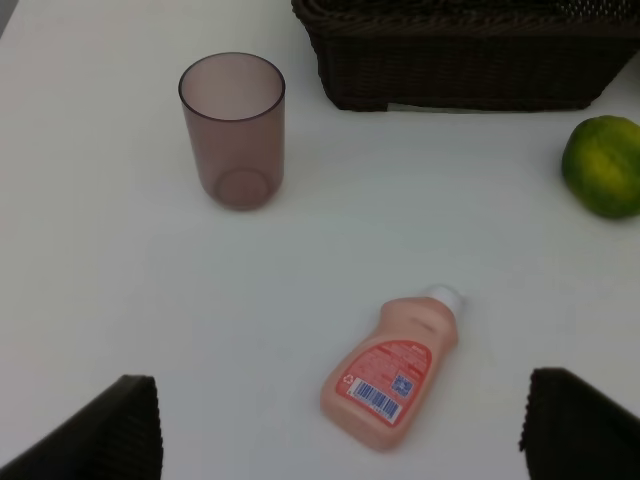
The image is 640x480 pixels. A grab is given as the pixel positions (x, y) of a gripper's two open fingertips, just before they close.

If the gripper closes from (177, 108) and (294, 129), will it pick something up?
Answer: Yes

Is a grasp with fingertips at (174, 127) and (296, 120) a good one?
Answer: Yes

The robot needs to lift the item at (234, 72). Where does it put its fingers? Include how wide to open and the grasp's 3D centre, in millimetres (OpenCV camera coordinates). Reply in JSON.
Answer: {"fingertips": [[169, 121], [300, 113]], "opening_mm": 90, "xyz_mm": [-62, -88, 421]}

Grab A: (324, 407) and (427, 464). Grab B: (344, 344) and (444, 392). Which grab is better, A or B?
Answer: B

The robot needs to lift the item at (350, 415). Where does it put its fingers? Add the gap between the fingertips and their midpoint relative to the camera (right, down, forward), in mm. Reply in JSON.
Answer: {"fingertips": [[354, 332], [449, 391]], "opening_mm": 70, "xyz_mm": [49, 76, 390]}

